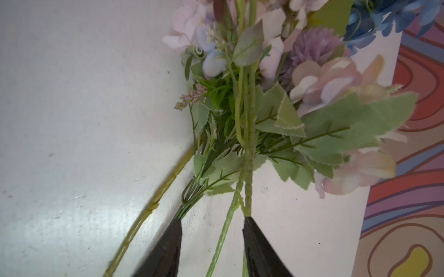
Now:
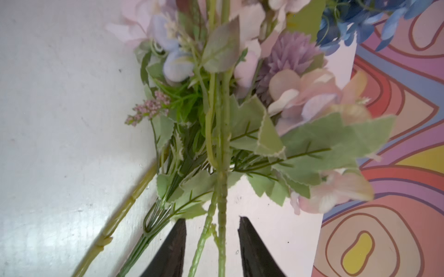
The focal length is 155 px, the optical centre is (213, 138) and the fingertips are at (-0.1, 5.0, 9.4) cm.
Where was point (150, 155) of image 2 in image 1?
[188, 140]
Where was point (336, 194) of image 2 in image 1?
[359, 173]
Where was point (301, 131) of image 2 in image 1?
[321, 114]
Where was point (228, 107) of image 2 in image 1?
[254, 94]
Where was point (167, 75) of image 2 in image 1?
[205, 71]
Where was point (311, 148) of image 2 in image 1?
[331, 129]
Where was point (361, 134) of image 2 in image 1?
[379, 112]
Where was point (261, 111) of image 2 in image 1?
[283, 96]
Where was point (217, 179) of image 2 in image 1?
[244, 159]
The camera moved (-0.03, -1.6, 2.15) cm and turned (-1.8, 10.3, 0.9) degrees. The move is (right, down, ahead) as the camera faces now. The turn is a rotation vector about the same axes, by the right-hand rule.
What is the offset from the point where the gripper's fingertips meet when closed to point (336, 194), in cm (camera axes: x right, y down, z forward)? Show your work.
Same point in image 1: (359, 173)
Lens distortion: small
With the camera's turn undone = (359, 173) rotated by (1.8, -10.3, -0.9) degrees = (313, 162)
Disparity in y = 162 - 194 = -32 px
Pixels from centre = 162 - 138 = 24 px
Depth = (focal length * move down - pixels from centre * move ahead) / disparity = (155 * (-1.6) - 24 * 2.15) / (-32) = (-248 - 51.6) / (-32) = -299.6 / (-32) = 9.4 cm
Right of the camera: about 7.5 cm
Down from the camera: about 3.2 cm
Offset = (right, down, depth) - fingertips = (7.5, 3.2, 9.4) - (-0.1, 5.0, 9.4) = (7.6, -1.8, 0.0) cm
If I closed now, would that point be between the fingertips? no
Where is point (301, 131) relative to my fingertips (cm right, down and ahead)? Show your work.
Same point in image 1: (321, 114)
Lens distortion: small
With the camera's turn undone = (321, 114) rotated by (1.8, -10.3, -0.9) degrees = (284, 110)
Disparity in y = 110 - 131 = -21 px
Pixels from centre = 110 - 138 = -28 px
Depth = (focal length * move down - pixels from centre * move ahead) / disparity = (155 * (-1.6) - (-28) * 2.15) / (-21) = (-248 - (-60.2)) / (-21) = -187.8 / (-21) = 8.9 cm
Right of the camera = (x - centre x) * depth / focal length = (301 - 213) * 8.9 / 155 = 5.1 cm
Down from the camera = (y - centre y) * depth / focal length = (131 - 138) * 8.9 / 155 = -0.4 cm
Offset = (right, down, depth) - fingertips = (5.1, -0.4, 8.9) - (-0.1, 5.0, 9.4) = (5.2, -5.4, -0.5) cm
If I closed now, would that point be between the fingertips? no
